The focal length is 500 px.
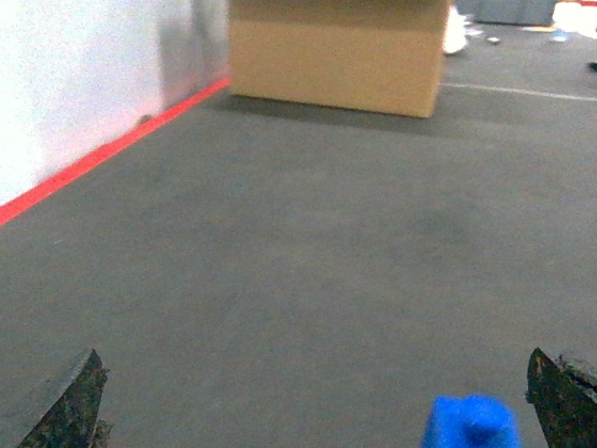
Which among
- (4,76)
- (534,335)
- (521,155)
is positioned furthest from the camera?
(521,155)

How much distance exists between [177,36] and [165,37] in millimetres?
60

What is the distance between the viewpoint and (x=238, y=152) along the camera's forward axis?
0.875m

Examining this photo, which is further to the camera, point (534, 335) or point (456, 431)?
point (534, 335)

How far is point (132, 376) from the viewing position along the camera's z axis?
0.397 meters

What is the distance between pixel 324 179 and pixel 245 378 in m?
0.434

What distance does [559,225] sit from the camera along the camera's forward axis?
0.679 meters

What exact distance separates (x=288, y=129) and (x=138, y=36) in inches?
13.10

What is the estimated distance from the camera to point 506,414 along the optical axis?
10.54 inches

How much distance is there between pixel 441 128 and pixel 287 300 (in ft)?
2.206

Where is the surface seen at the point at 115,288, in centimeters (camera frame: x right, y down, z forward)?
(-19.0, 6.7, 50.2)

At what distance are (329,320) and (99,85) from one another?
0.628 meters

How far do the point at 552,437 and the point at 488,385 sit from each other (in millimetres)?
347

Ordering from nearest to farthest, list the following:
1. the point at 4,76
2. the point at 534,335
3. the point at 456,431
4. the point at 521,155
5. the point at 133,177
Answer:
the point at 456,431 → the point at 534,335 → the point at 4,76 → the point at 133,177 → the point at 521,155

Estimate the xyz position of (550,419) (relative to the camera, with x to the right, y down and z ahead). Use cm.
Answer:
(4.7, 3.7, 9.3)

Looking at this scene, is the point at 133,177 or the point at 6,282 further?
the point at 133,177

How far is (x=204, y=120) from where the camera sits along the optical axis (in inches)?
40.41

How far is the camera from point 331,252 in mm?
585

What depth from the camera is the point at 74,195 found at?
698 millimetres

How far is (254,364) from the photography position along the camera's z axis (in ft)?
1.364

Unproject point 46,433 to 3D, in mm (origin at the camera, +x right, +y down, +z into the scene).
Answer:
(-39, 33, 73)

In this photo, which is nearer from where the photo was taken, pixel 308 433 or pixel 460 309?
pixel 308 433

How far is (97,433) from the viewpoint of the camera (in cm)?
9.1
